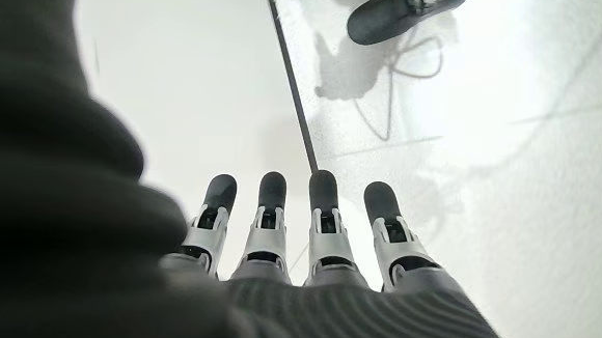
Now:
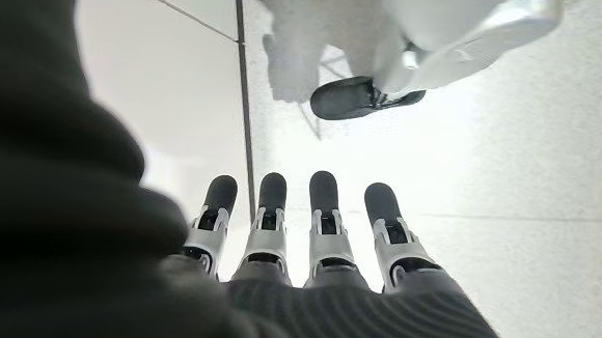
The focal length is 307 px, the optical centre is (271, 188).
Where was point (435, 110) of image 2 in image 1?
[490, 0]
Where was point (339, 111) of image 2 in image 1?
[379, 29]
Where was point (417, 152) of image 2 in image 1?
[479, 54]
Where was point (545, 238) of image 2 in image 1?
out of view
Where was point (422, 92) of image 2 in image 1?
out of view
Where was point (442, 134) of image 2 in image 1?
[505, 25]
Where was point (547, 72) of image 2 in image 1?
out of view
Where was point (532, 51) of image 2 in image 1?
out of view
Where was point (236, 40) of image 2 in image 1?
out of view
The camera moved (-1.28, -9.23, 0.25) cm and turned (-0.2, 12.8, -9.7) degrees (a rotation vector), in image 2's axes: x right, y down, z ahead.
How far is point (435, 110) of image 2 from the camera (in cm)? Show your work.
In image 1: (490, 0)
Lens distortion: small
Without the rotation = (490, 0) rotated by (0.2, -12.8, 9.7) degrees = (424, 52)
Shift in y = 52 − 110 = -58 px
Pixels from centre = 52 − 188 = -136 px
Depth = (focal length × move down − pixels from centre × move ahead) ÷ shift = (307 × (-9.23) − (-136) × 0.25) ÷ (-58) = (-2833.61 − (-34)) ÷ (-58) = -2799.61 ÷ (-58) = 48.3 cm
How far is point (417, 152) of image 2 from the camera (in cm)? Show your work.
In image 1: (479, 54)
Lens distortion: small
Without the rotation = (479, 54) rotated by (0.2, -12.8, 9.7) degrees = (408, 96)
Shift in y = 96 − 152 = -56 px
Pixels from centre = 96 − 188 = -92 px
Depth = (focal length × move down − pixels from centre × move ahead) ÷ shift = (307 × (-9.23) − (-92) × 0.25) ÷ (-56) = (-2833.61 − (-23)) ÷ (-56) = -2810.61 ÷ (-56) = 50.2 cm
